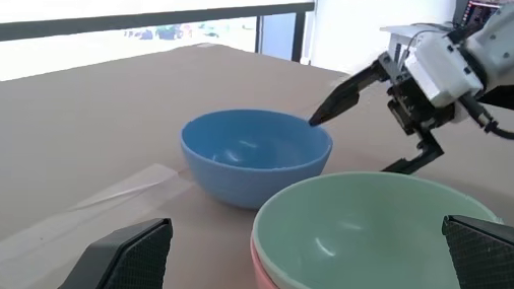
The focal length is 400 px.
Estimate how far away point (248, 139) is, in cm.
42.4
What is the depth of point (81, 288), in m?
0.07
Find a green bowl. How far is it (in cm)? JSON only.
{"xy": [349, 243], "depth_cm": 29.1}
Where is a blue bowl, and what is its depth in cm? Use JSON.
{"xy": [244, 153], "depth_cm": 42.0}
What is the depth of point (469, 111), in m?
0.32
